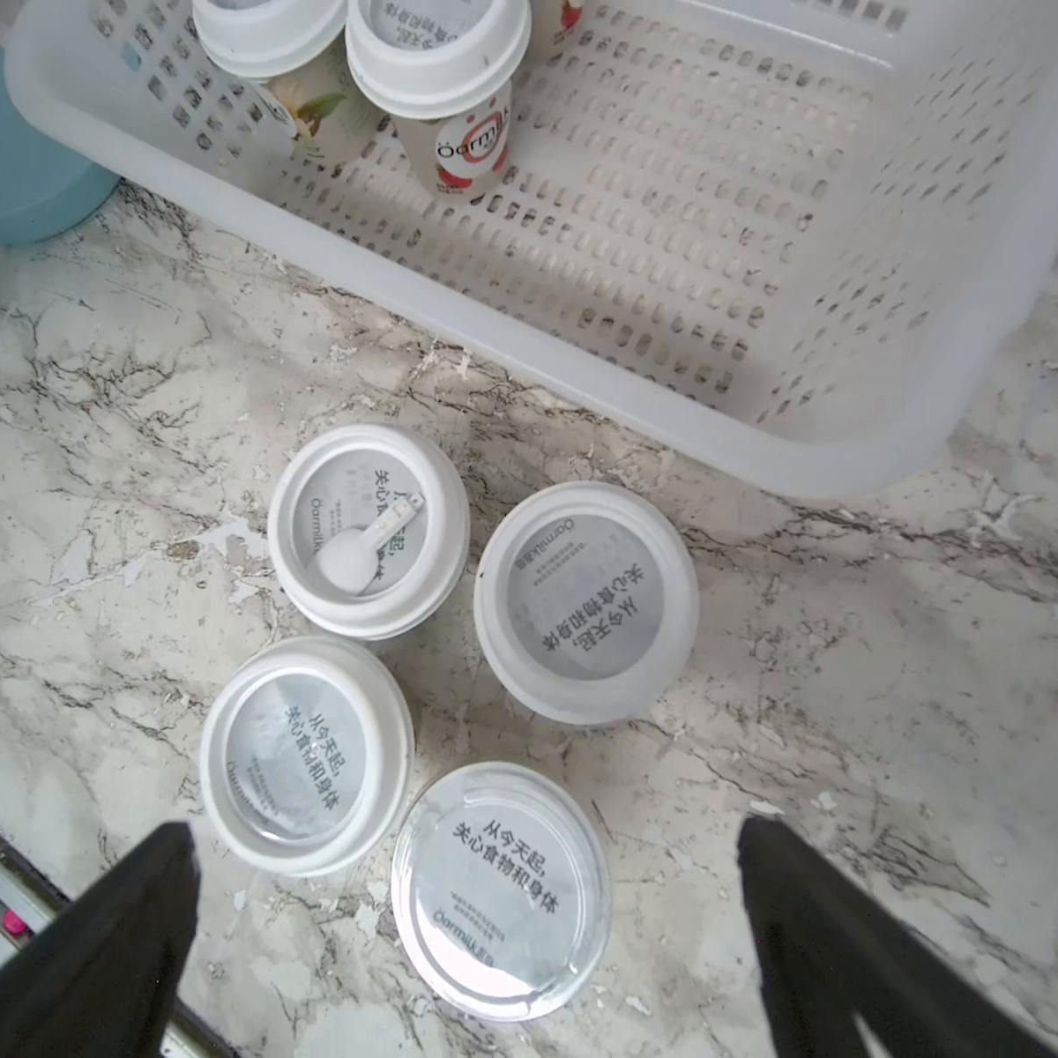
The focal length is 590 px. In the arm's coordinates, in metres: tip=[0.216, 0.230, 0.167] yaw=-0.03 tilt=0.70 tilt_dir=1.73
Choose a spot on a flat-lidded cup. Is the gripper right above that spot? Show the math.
Flat-lidded cup: at (501, 893)
Where the gripper would land: (504, 761)
Error right in the image ≈ -0.002 m
Error up in the image ≈ -0.037 m
Image right, in the arm's axes = (cos(yaw), sin(yaw)) = (cos(-0.03), sin(-0.03)) = (1.000, -0.030)
Image up, in the arm's axes = (-sin(yaw), cos(yaw)) = (0.030, 1.000)
Move = error right × image right + error up × image up = -0.002 × (1.000, -0.030) + (-0.037) × (0.030, 1.000) = (-0.003, -0.037) m
Target = tip + move = (0.216, 0.230) + (-0.003, -0.037) = (0.213, 0.193) m
Length of the move = √((-0.003)² + (-0.037)²) = 0.037 m
Lined up (within 0.02 m)? 0.037 ≥ 0.02, so no
